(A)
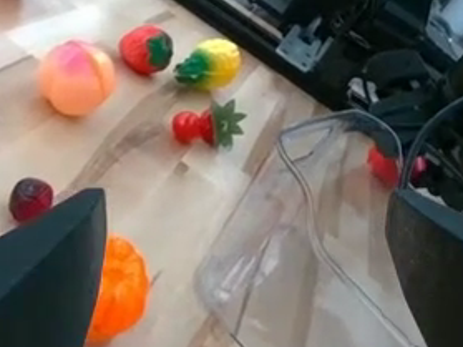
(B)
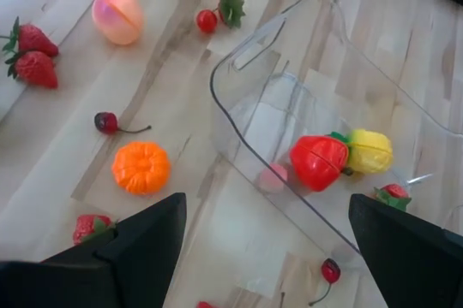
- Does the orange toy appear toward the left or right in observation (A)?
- left
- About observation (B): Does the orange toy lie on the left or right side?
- left
